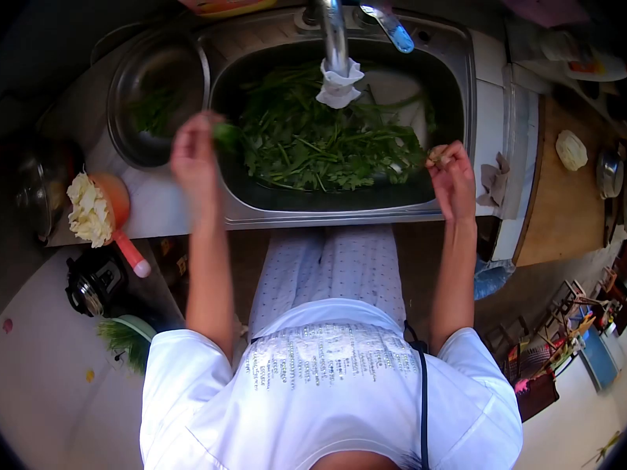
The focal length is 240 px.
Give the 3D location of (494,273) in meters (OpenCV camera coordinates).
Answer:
(0.569, 0.119, 0.595)

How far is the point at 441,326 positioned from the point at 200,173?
429 millimetres

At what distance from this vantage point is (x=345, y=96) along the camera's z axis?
0.178 m

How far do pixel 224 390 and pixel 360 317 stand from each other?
25.0 centimetres

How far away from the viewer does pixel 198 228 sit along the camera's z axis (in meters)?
0.277

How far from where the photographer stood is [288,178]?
53.7 centimetres

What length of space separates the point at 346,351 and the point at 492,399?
182 millimetres

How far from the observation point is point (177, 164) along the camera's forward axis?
0.255 metres

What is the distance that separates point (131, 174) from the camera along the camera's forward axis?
428 millimetres

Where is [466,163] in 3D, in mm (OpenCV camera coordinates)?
(228, -106, 295)

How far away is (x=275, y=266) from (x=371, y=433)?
0.453 meters

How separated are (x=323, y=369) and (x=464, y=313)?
26.6 cm

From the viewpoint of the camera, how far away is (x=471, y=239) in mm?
315

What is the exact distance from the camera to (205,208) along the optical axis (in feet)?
0.884

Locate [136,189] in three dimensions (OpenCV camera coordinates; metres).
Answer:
(-0.407, -0.106, 0.438)

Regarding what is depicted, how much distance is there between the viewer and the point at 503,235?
1.526 feet

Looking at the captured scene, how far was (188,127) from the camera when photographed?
249 millimetres

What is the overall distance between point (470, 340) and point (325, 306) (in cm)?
24.7
